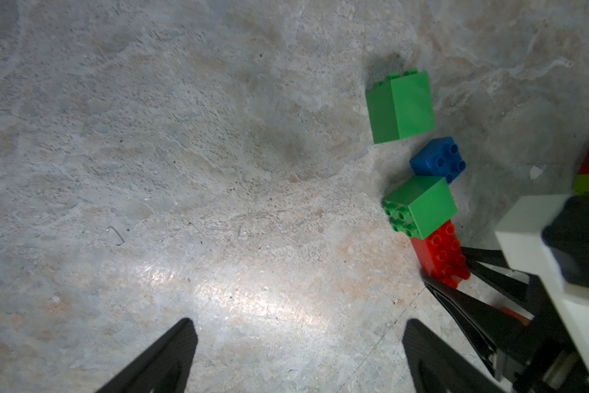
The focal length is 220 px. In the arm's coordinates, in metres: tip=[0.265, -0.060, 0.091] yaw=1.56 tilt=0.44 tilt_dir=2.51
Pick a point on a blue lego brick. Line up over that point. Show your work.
Blue lego brick: pixel (437, 160)
Where the gripper would land: (272, 255)
Gap right in the image ≈ 0.134 m
Gap up in the image ≈ 0.069 m
Image right, in the arm's axes = (cos(yaw), sin(yaw)) = (cos(1.56), sin(1.56)) = (0.011, 1.000)
Image up, in the arm's axes = (-sin(yaw), cos(yaw)) = (-1.000, 0.011)
Move = gap right * image right + gap up * image up = 0.134 * (0.011, 1.000) + 0.069 * (-1.000, 0.011) = (-0.068, 0.135) m
Goal = tip + move = (0.265, -0.060) + (-0.068, 0.135) = (0.197, 0.075) m
Length of the move = sqrt((-0.068)^2 + 0.135^2) = 0.151 m
Lined up already (within 0.02 m)? 0.151 >= 0.02, so no
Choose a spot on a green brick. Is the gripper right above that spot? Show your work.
Green brick: pixel (419, 205)
Where the gripper would land: (272, 255)
Gap right in the image ≈ 0.111 m
Gap up in the image ≈ 0.037 m
Image right, in the arm's axes = (cos(yaw), sin(yaw)) = (cos(1.56), sin(1.56)) = (0.011, 1.000)
Image up, in the arm's axes = (-sin(yaw), cos(yaw)) = (-1.000, 0.011)
Move = gap right * image right + gap up * image up = 0.111 * (0.011, 1.000) + 0.037 * (-1.000, 0.011) = (-0.036, 0.111) m
Goal = tip + move = (0.265, -0.060) + (-0.036, 0.111) = (0.229, 0.051) m
Length of the move = sqrt((-0.036)^2 + 0.111^2) = 0.117 m
Lined up (within 0.02 m)? 0.117 >= 0.02, so no
